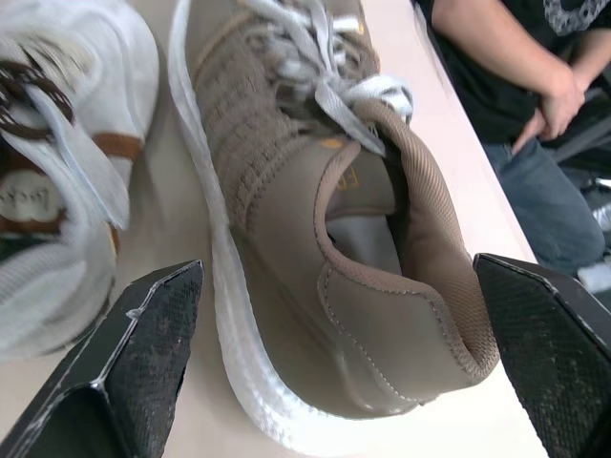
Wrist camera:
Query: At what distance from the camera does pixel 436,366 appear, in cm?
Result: 9.0 cm.
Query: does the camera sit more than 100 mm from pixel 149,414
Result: No.
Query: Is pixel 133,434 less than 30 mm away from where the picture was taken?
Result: No.
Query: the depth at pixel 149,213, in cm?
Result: 16.1 cm.
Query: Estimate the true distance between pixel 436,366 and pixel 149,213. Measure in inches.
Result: 5.1 in.
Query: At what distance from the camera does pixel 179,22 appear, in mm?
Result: 190 mm.
